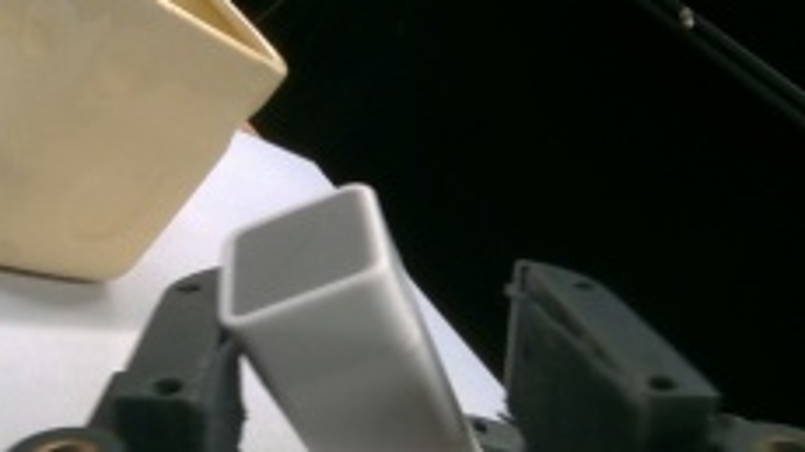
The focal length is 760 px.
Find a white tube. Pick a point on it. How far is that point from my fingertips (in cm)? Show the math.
Where the fingertips would meet: pixel (366, 334), depth ≈ 11.4 cm
White tube: pixel (320, 310), depth ≈ 8.4 cm
Forward = object depth - fingertip depth = 8.4 - 11.4 = -3.0 cm
Right of the fingertips ≈ -0.8 cm
Down from the fingertips ≈ -0.5 cm
Straight-line distance = √(forward² + right² + down²) = √((-3.0)² + (-0.8)² + (-0.5)²) = 3.1 cm
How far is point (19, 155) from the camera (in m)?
0.23
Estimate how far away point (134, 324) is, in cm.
29.5
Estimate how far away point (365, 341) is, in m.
0.09
